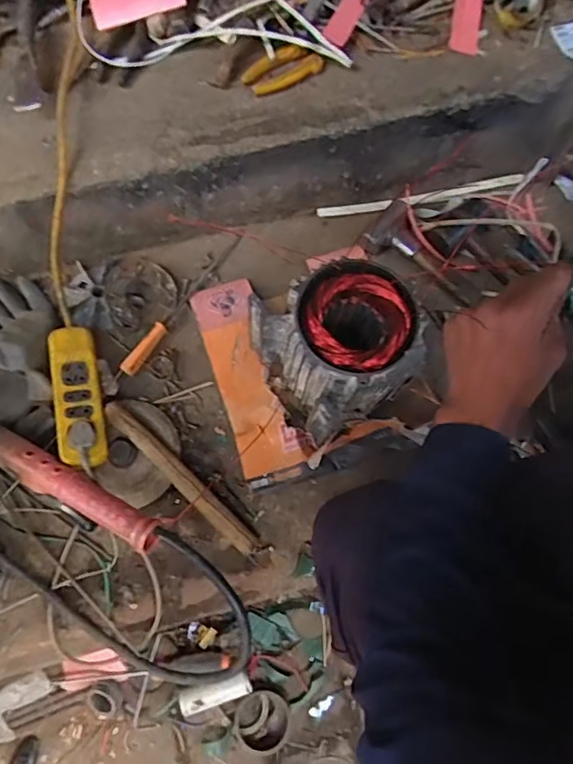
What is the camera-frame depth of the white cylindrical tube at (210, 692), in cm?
76.9
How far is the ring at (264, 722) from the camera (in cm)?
76.6
